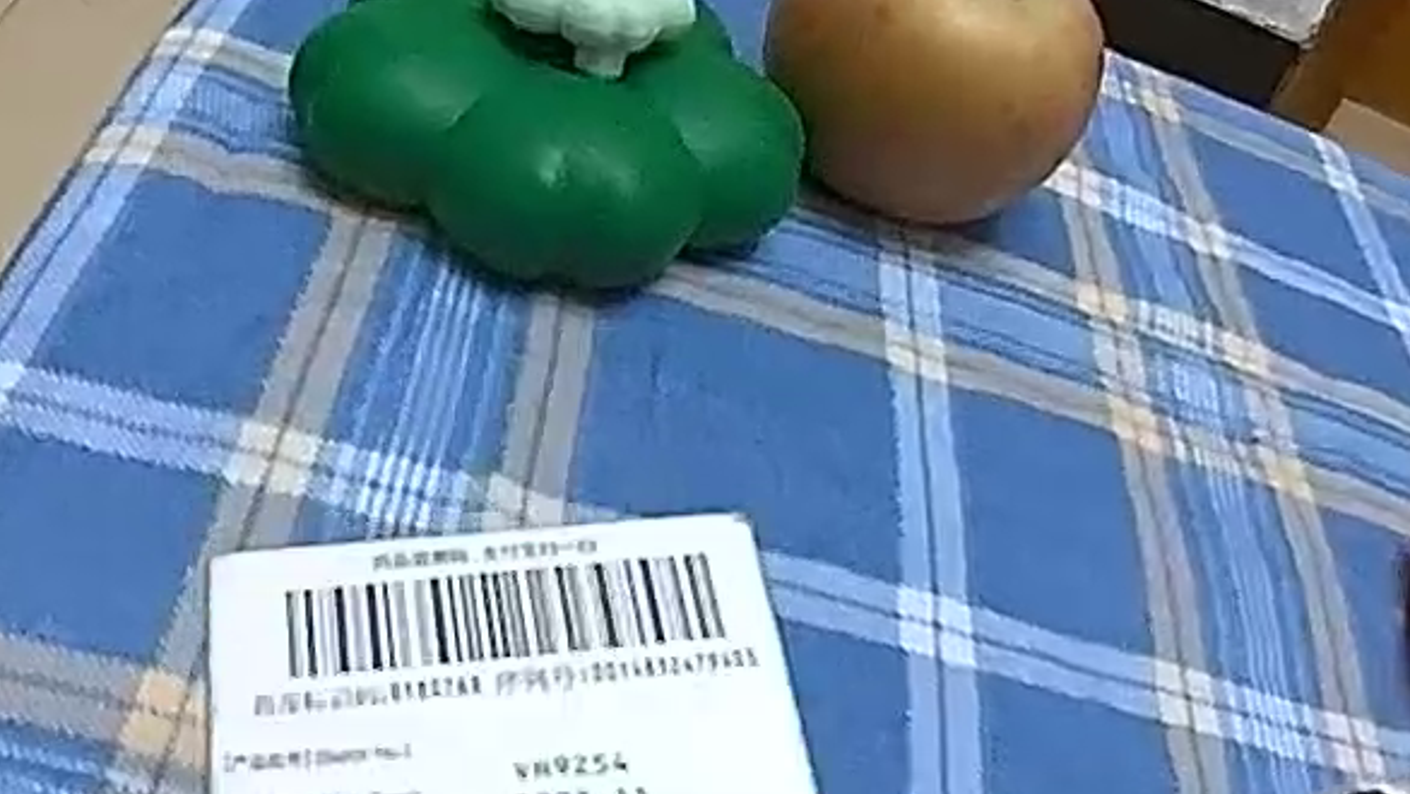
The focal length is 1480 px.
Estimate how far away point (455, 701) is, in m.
0.117
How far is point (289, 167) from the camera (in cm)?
26.1
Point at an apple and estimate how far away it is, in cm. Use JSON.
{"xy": [932, 46], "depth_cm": 26.2}
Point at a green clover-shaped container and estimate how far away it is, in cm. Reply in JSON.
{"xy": [571, 176], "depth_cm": 24.2}
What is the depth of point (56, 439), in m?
0.204
